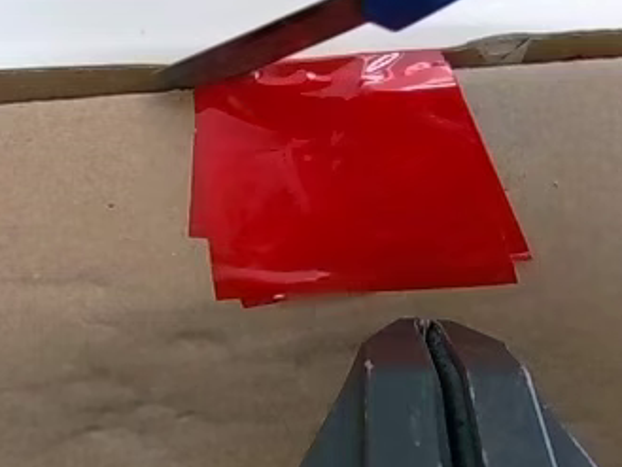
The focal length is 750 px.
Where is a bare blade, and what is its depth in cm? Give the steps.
Pixel: (335, 14)
Endpoints: (161, 90), (359, 5)
Span in the image = √((359 - 161)² + (90 - 5)²) = 215 px
Physical span ≈ 3.9 cm
Distance = focal length · physical span / span in the image = 750 · 3.9 / 215 = 13.6 cm
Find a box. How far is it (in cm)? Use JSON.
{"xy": [76, 437], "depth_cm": 9.6}
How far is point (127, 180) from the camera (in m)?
0.121
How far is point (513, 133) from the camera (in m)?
0.136
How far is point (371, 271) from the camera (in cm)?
11.5
